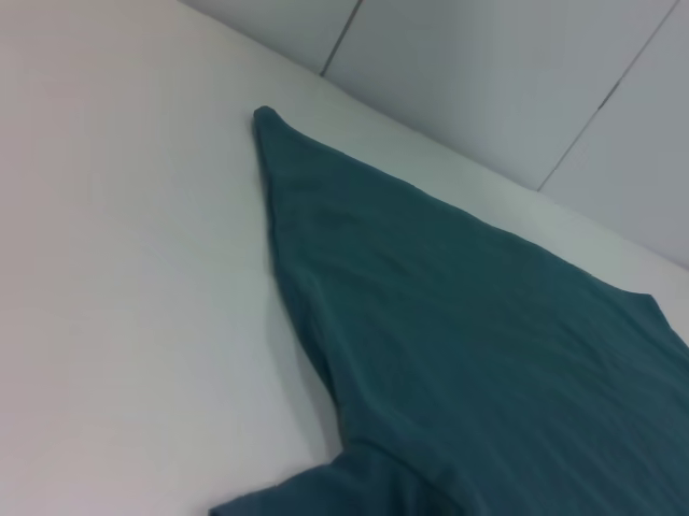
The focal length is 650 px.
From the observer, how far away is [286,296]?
376 mm

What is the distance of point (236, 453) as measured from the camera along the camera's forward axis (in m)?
0.262

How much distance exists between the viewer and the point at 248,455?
264 millimetres

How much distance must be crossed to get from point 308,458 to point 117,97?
333mm

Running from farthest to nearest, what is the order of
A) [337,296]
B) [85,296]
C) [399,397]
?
[337,296] → [399,397] → [85,296]

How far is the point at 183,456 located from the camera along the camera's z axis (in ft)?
0.811

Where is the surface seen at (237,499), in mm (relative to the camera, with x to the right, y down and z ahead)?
(-36, 87, 242)

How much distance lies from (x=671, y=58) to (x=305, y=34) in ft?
1.794

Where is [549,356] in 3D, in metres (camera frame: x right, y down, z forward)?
(0.164, 0.073, 0.509)

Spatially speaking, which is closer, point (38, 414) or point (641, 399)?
point (38, 414)

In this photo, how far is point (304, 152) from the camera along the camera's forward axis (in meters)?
0.593

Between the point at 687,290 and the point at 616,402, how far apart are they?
2.066ft

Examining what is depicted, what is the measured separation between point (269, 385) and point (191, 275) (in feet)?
0.260

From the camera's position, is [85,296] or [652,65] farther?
[652,65]

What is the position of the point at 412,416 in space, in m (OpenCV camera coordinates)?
(0.039, 0.080, 0.338)

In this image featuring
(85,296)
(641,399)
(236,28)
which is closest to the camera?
(85,296)

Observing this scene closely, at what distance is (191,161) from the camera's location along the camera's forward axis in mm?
465

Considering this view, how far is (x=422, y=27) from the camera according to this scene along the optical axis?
91.6cm

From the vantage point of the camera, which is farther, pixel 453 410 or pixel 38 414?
pixel 453 410

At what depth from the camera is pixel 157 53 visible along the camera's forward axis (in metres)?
0.633

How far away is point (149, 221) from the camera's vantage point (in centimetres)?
36.9

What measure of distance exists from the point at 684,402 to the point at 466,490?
14.33 inches

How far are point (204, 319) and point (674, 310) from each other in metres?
0.751
